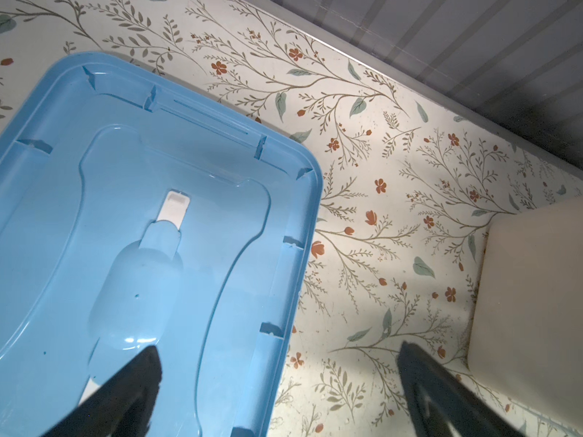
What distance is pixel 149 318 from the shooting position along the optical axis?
185mm

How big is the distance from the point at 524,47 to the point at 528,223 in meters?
0.20

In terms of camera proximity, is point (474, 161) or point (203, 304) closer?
point (203, 304)

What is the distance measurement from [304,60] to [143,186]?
0.22 meters

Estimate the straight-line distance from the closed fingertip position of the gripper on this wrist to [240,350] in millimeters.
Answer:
125

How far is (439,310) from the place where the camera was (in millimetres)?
283

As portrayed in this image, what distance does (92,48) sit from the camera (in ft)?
0.70

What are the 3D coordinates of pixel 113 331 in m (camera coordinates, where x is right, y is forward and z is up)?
(-0.133, 0.176, -0.078)

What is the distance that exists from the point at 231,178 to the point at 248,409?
0.602 ft

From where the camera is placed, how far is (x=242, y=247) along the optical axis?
0.22m

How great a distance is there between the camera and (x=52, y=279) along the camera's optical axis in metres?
0.17

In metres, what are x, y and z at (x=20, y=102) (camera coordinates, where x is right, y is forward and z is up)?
(-0.219, 0.188, 0.088)

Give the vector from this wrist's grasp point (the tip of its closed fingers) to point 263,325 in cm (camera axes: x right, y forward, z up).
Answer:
(-2.0, 11.8, -3.6)

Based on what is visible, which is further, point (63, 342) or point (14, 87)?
point (14, 87)

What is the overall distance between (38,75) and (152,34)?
10.2 cm

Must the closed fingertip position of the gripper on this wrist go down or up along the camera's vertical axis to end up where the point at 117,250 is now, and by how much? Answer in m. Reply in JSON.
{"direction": "up", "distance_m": 0.028}

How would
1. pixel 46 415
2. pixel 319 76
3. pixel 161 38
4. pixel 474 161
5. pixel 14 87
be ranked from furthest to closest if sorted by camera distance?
1. pixel 474 161
2. pixel 319 76
3. pixel 161 38
4. pixel 14 87
5. pixel 46 415

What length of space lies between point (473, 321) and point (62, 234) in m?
0.41

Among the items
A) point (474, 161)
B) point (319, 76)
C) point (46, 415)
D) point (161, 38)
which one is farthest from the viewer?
point (474, 161)

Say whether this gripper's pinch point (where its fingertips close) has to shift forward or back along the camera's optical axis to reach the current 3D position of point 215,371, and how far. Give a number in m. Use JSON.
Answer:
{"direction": "forward", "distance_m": 0.099}

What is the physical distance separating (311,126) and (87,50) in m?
0.22

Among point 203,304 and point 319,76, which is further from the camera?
point 319,76

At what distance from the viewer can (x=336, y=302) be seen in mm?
244

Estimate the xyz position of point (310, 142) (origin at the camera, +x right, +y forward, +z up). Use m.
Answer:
(0.020, 0.270, 0.078)

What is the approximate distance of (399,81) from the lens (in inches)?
13.86

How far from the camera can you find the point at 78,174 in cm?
18.6

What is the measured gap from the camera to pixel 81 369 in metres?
0.17
